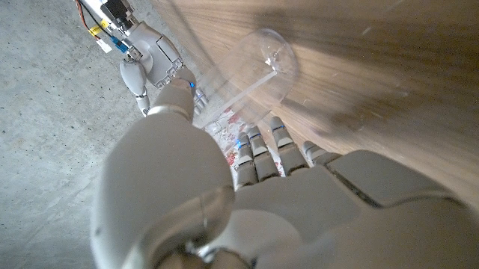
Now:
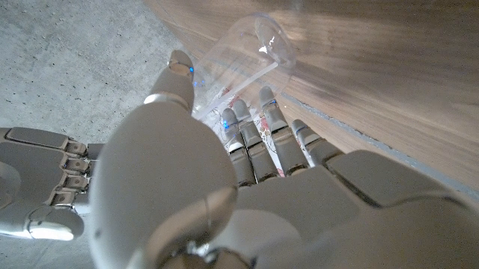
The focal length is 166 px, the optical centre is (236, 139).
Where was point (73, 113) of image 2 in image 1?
[96, 108]
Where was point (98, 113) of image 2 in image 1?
[116, 111]
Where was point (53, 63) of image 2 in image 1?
[90, 67]
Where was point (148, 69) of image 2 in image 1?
hidden
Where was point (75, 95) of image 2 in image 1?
[101, 94]
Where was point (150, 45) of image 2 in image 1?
hidden
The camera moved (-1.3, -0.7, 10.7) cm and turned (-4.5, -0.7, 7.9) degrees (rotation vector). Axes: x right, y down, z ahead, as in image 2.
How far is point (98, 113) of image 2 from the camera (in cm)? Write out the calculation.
In image 1: (116, 111)
Lens distortion: small
Corrected for the turn = (116, 111) rotated by (4.5, 0.7, -7.9) degrees = (114, 115)
Disparity in x = 114 - 98 = 16 px
Pixels from centre = 114 - 236 = -122 px
Depth = (focal length * move right - pixels from centre * move ahead) / disparity = (166 * (-1.3) - (-122) * 10.7) / 16 = (-215.8 - (-1305.4)) / 16 = 1089.6 / 16 = 68.1 cm
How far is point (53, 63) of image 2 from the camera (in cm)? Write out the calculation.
In image 1: (90, 67)
Lens distortion: small, but non-square pixels can throw off triangulation
Depth by eye: about 53.6 cm
